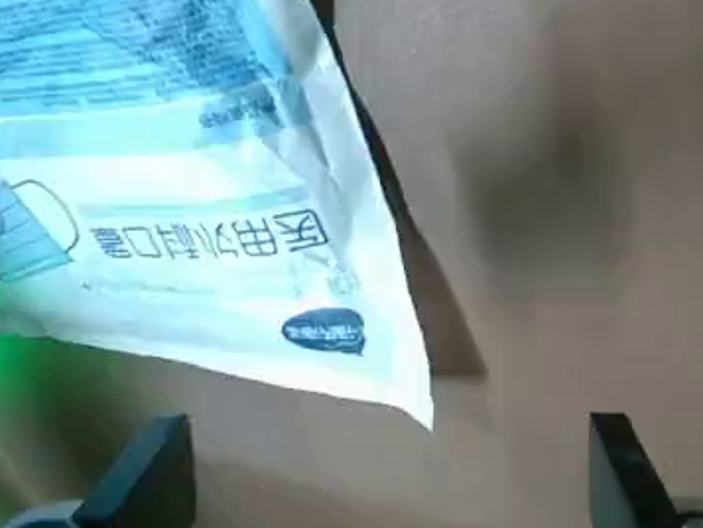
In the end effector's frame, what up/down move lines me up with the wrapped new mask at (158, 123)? 2.4 in up
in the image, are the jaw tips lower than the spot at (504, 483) no
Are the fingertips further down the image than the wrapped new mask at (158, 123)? yes
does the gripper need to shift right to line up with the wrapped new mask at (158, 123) no
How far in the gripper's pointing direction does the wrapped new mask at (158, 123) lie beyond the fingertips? 1.5 in
